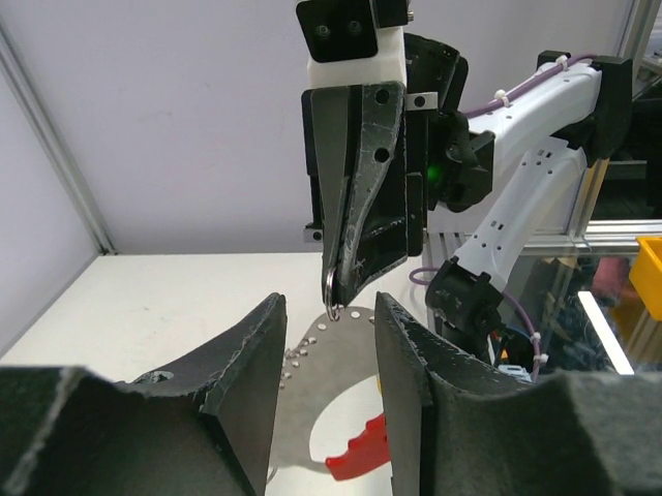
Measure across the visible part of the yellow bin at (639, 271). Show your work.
Physical size: about 10.6 cm
Opposite edges: (645, 238), (645, 306)
Size in the image = 306 - 238 = 68 px
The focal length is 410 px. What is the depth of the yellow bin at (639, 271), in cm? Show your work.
Distance from the camera = focal length * physical size / size in the image = 410 * 10.6 / 68 = 63.9 cm
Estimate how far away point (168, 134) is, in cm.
75.8
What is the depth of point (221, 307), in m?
0.716
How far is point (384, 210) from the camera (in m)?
0.235
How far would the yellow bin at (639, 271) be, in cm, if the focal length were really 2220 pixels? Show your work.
Distance from the camera = focal length * physical size / size in the image = 2220 * 10.6 / 68 = 346.1 cm
